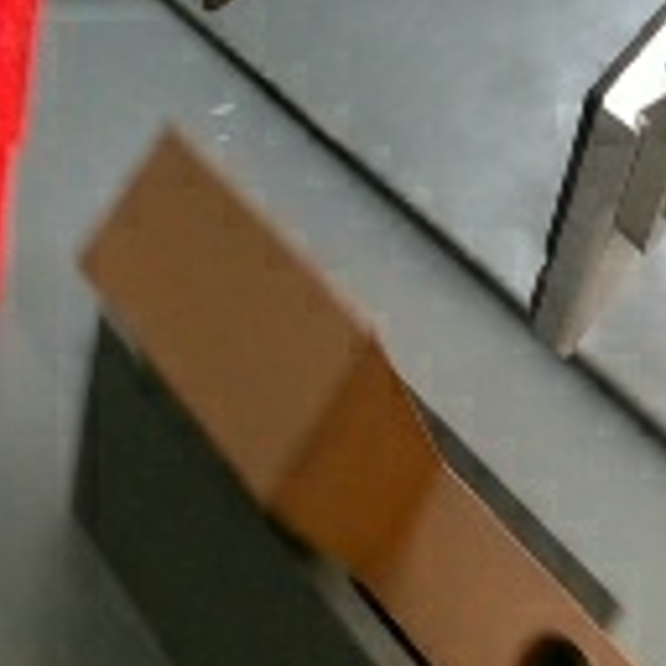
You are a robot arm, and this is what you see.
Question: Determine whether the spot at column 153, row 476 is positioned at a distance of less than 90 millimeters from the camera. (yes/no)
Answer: No.

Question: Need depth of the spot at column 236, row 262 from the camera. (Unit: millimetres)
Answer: 156 millimeters.

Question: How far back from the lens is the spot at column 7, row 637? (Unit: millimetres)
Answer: 192 millimeters.

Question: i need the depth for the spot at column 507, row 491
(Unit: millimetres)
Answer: 230 millimeters.

